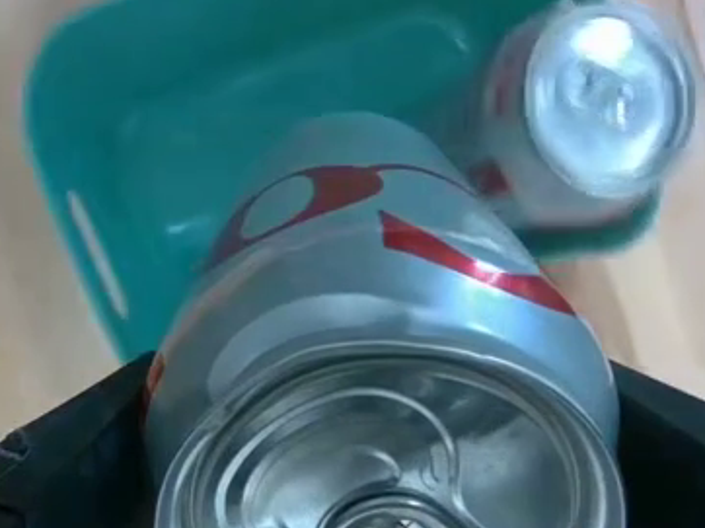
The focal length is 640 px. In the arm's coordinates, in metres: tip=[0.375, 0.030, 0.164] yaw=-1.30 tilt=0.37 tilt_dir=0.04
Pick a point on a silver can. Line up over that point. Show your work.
Silver can: pixel (380, 419)
Spot straight below the gripper: (381, 387)
Error right in the image ~ -0.008 m
Error up in the image ~ 0.004 m
Image right, in the arm's axes = (cos(yaw), sin(yaw)) = (cos(-1.30), sin(-1.30)) = (0.267, -0.964)
Image up, in the arm's axes = (-sin(yaw), cos(yaw)) = (0.964, 0.267)
Move = error right * image right + error up * image up = -0.008 * (0.267, -0.964) + 0.004 * (0.964, 0.267) = (0.002, 0.009) m
Target = tip + move = (0.375, 0.030) + (0.002, 0.009) = (0.377, 0.039) m
Distance to move = sqrt(0.002**2 + 0.009**2) = 0.009 m
Lined up to begin with (within 0.02 m)? 0.009 < 0.02, so yes
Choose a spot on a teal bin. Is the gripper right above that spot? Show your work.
Teal bin: pixel (187, 108)
Spot straight below the gripper: (381, 387)
Error right in the image ~ -0.054 m
Error up in the image ~ 0.093 m
Image right, in the arm's axes = (cos(yaw), sin(yaw)) = (cos(-1.30), sin(-1.30)) = (0.267, -0.964)
Image up, in the arm's axes = (-sin(yaw), cos(yaw)) = (0.964, 0.267)
Move = error right * image right + error up * image up = -0.054 * (0.267, -0.964) + 0.093 * (0.964, 0.267) = (0.075, 0.077) m
Target = tip + move = (0.375, 0.030) + (0.075, 0.077) = (0.450, 0.107) m
Distance to move = sqrt(0.075**2 + 0.077**2) = 0.107 m
Lined up (within 0.02 m)? 0.107 >= 0.02, so no
